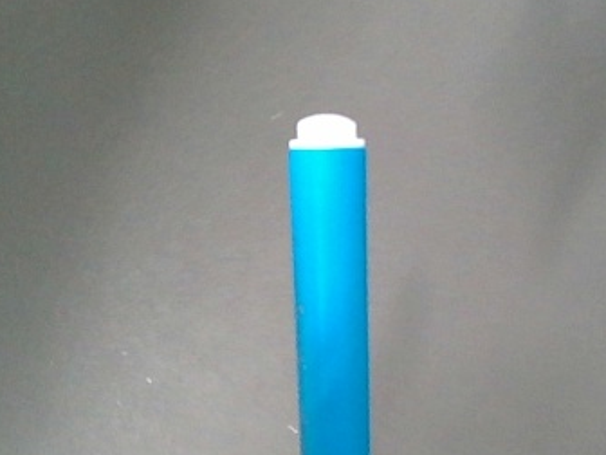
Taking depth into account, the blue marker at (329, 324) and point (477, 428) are 27 cm apart.
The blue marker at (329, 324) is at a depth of 13 cm.
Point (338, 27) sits 34 cm from the camera.
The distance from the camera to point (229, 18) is 34 cm.
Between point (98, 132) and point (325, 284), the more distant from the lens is point (98, 132).
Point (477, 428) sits 37 cm from the camera.
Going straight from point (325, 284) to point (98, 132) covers 27 cm.
